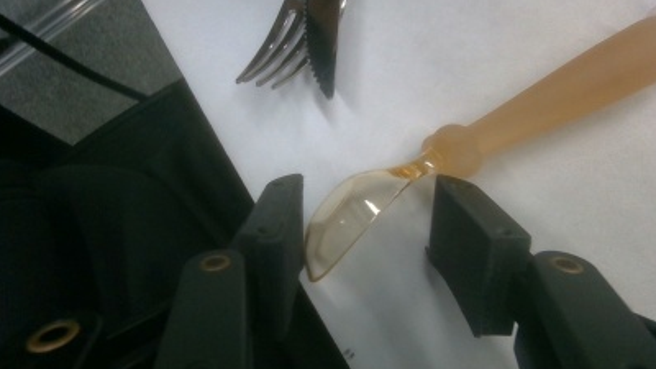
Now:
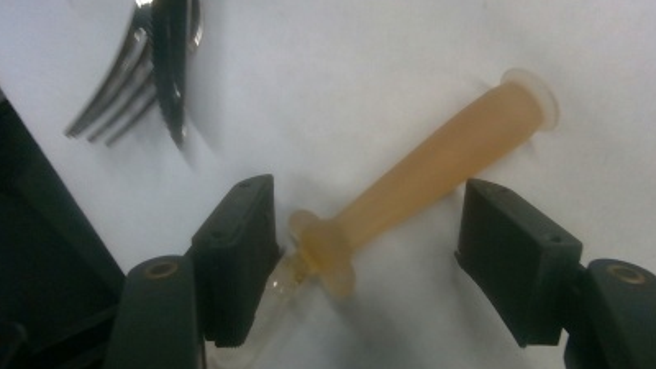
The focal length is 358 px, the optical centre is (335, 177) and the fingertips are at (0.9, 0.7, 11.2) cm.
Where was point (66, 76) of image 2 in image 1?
[227, 47]
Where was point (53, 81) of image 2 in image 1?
[216, 51]
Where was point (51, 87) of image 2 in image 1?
[214, 56]
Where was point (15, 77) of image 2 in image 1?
[186, 49]
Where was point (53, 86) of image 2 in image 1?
[216, 55]
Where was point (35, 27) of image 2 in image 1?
[206, 10]
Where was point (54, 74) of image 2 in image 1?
[218, 46]
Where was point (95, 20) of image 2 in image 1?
[253, 6]
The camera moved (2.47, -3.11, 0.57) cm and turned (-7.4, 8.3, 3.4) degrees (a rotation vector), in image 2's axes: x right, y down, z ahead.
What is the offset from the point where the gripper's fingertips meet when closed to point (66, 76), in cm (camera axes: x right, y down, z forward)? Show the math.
In image 1: (227, 47)
Lens distortion: small
Corrected for the turn = (227, 47) rotated by (7.4, -8.3, -3.4) degrees = (149, -9)
Disparity in y = -9 - 76 = -85 px
Pixels from centre = -9 - 177 = -186 px
Depth = (focal length × move down - pixels from centre × move ahead) / disparity = (358 × (-3.11) - (-186) × 0.57) / (-85) = (-1113.38 - (-106.02)) / (-85) = -1007.36 / (-85) = 11.9 cm
Right of the camera ≈ -9.1 cm
Down from the camera ≈ -3.4 cm
From the fingertips = (right, down, depth) - fingertips = (-9.1, -3.4, 11.9) - (0.9, 0.7, 11.2) = (-10.0, -4.1, 0.7) cm
Between the fingers? no
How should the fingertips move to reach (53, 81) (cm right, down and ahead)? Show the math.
In image 1: (216, 51)
Lens distortion: small
Corrected for the turn = (216, 51) rotated by (7.4, -8.3, -3.4) degrees = (136, -4)
Disparity in y = -4 - 81 = -85 px
Pixels from centre = -4 - 177 = -181 px
Depth = (focal length × move down - pixels from centre × move ahead) / disparity = (358 × (-3.11) - (-181) × 0.57) / (-85) = (-1113.38 - (-103.17)) / (-85) = -1010.21 / (-85) = 11.9 cm
Right of the camera = (x - centre x) × depth / focal length = (53 - 335) × 11.9 / 358 = -9.4 cm
Down from the camera = (y - centre y) × depth / focal length = (81 - 177) × 11.9 / 358 = -3.2 cm
From the fingertips = (right, down, depth) - fingertips = (-9.4, -3.2, 11.9) - (0.9, 0.7, 11.2) = (-10.3, -3.9, 0.7) cm
Between the fingers? no
